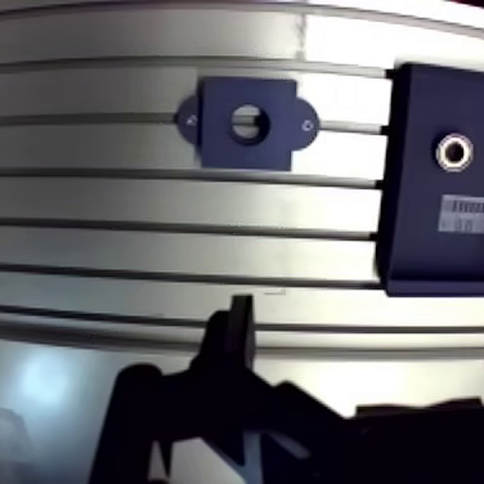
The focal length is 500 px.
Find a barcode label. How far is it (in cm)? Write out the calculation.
Position in the image: (467, 215)
Edge pixels: (462, 233), (465, 195)
Span in the image = √((465 − 462)² + (233 − 195)²) = 38 px
True span ≈ 3.6 cm
Depth = focal length × true span / span in the image = 500 × 3.6 / 38 = 47.4 cm
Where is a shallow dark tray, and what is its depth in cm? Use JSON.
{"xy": [415, 245], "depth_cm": 45.4}
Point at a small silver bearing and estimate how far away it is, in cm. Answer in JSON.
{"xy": [455, 152], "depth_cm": 42.2}
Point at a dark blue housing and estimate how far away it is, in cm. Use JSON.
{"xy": [246, 121], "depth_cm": 41.3}
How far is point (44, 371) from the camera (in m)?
0.48
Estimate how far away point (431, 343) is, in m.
0.51
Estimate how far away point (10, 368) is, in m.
0.48
